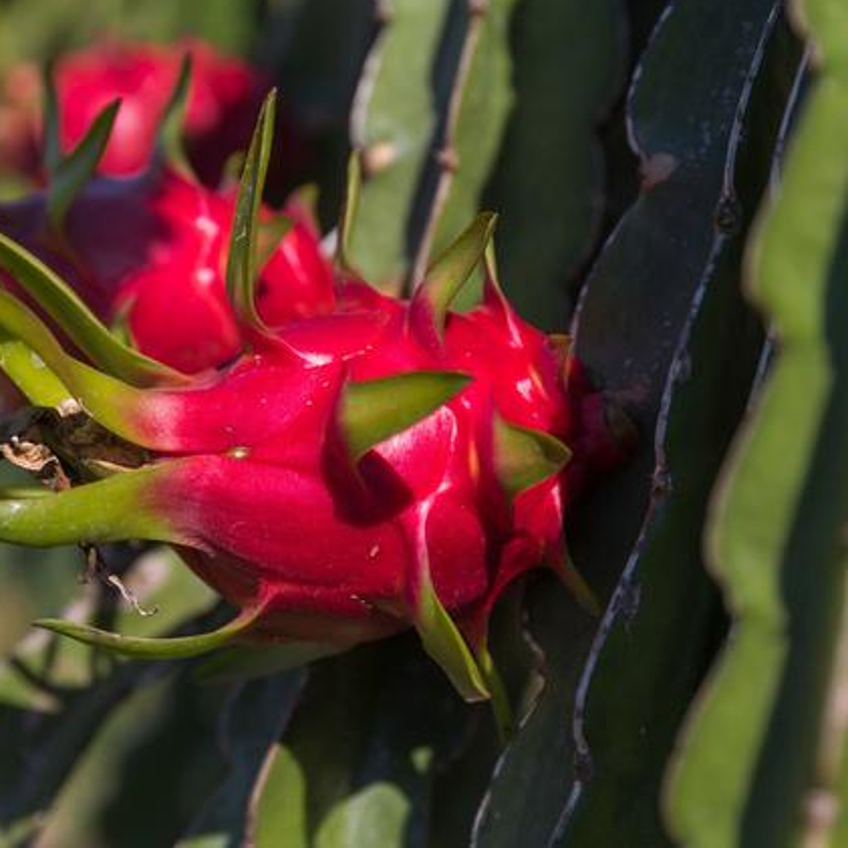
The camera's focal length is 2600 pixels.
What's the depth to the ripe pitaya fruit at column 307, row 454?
57.6 cm.
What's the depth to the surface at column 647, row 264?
63.2 cm.
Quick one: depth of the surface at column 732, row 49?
64.2 cm.
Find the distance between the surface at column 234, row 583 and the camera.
59.3 cm.
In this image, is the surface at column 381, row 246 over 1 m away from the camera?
No.
